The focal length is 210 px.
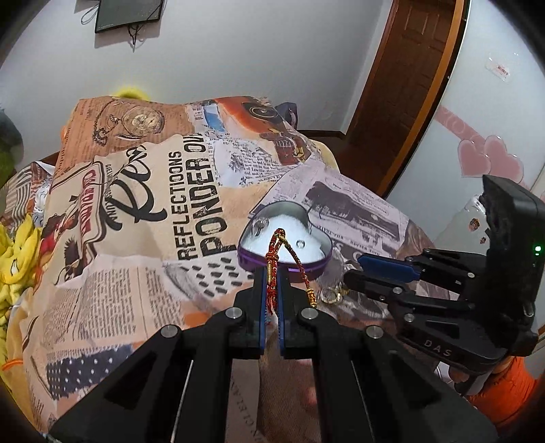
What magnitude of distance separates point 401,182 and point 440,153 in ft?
1.117

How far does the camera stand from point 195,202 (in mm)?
283

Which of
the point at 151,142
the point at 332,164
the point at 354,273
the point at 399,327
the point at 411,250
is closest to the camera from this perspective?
the point at 399,327

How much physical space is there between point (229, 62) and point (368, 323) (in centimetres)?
152.9

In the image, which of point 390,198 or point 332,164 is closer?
point 332,164

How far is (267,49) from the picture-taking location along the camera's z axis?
1.124 meters

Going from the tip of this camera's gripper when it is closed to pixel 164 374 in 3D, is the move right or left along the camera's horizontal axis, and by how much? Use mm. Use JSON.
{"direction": "left", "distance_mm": 32}

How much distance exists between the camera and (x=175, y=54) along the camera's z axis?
34.44 inches

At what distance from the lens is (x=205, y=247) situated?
236 mm

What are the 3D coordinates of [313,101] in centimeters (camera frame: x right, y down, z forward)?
(37.4, -109.3, 168.9)

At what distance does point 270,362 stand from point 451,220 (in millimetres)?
1215

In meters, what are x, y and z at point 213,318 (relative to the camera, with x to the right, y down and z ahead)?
(-0.024, 0.039, 0.075)

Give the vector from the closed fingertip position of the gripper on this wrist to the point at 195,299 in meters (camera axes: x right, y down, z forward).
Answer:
(-0.072, 0.039, 0.045)

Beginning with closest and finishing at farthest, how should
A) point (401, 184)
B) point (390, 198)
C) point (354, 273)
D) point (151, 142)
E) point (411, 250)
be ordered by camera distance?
point (354, 273)
point (411, 250)
point (151, 142)
point (401, 184)
point (390, 198)

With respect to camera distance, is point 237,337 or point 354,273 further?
point 354,273

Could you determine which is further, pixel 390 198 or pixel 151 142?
pixel 390 198

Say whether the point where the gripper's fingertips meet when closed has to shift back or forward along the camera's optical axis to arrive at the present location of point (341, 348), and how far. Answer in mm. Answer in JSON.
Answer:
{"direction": "back", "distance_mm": 73}

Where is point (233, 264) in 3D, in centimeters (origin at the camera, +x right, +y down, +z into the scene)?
(-4.5, 5.0, 22.8)

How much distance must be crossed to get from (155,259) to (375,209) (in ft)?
1.126

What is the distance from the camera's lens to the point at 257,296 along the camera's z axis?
0.297 feet

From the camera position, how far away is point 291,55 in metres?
1.231

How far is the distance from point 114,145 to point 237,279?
43.2cm

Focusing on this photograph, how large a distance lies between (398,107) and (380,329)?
2073mm

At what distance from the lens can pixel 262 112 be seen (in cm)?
69.1

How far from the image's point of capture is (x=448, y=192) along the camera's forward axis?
84.5cm

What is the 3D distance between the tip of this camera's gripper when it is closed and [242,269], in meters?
0.104

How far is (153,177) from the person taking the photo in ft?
0.934
